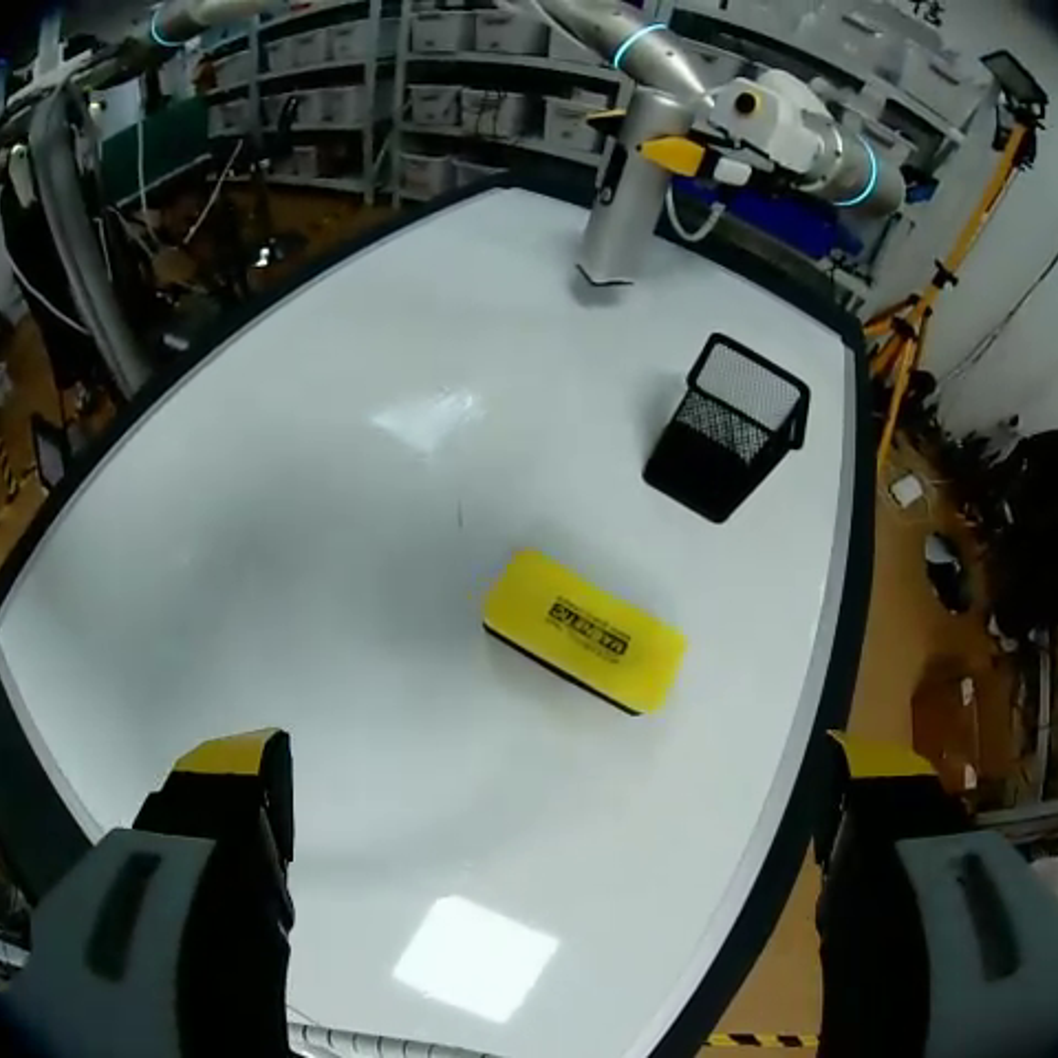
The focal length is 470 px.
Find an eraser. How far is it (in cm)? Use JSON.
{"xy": [585, 631], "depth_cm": 24.3}
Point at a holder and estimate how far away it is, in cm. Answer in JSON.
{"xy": [724, 426], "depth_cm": 25.8}
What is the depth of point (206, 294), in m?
1.11
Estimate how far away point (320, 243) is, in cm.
176.3
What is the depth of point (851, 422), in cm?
42.9
